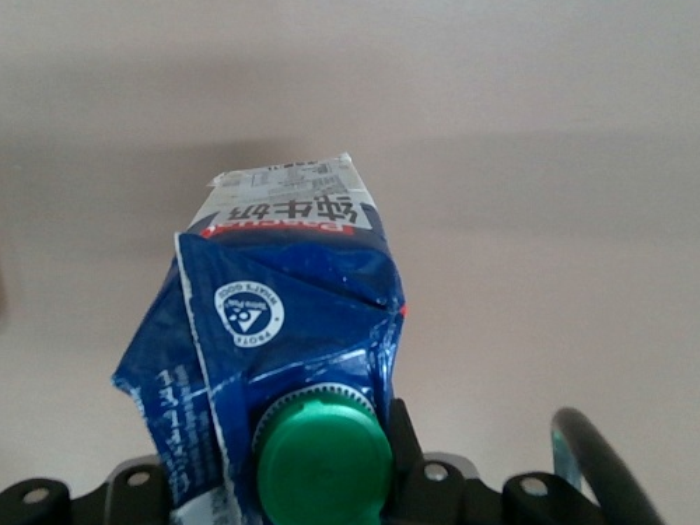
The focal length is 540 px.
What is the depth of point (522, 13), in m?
0.407
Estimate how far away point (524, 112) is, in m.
0.435
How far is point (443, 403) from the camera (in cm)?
54.7
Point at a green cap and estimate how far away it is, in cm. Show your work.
Location: (324, 448)
Opposite edges: (258, 472), (391, 472)
Span in pixels = 391 - 258 = 133 px
Actual span ≈ 2.9 cm
Depth = focal length × actual span / span in pixels = 540 × 2.9 / 133 = 11.8 cm
